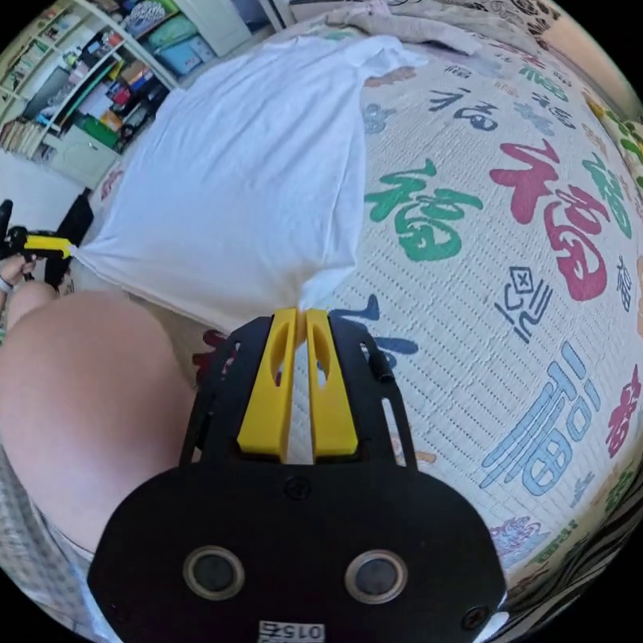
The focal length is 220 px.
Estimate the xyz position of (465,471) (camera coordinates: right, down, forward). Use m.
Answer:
(0.140, 0.141, 0.160)

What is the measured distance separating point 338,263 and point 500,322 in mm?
162

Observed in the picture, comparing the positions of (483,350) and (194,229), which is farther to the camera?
(194,229)

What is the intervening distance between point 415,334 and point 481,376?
75mm

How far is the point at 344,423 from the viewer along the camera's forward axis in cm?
6.6

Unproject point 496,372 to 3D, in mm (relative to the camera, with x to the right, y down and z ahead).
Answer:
(159, 46, 166)

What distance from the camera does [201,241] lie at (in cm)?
25.1

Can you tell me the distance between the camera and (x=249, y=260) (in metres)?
0.23

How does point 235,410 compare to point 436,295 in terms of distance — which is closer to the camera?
point 235,410

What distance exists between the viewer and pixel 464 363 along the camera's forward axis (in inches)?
6.83

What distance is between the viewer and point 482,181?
0.600ft

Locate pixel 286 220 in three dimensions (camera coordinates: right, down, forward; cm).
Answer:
(-3.7, -10.9, 22.6)

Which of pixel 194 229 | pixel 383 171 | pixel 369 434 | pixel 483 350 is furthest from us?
pixel 194 229

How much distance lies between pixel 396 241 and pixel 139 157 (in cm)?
64.5

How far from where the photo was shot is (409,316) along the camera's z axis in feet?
0.61

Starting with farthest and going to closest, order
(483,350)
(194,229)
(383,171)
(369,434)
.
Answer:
(194,229)
(383,171)
(483,350)
(369,434)

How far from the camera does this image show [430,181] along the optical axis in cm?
19.6

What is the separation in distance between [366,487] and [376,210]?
22.1 cm

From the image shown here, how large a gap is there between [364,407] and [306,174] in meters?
0.26

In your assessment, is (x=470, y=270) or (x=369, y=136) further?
(x=369, y=136)

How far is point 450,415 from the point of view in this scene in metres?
0.17

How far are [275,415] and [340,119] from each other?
345mm

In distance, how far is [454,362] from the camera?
0.17 meters
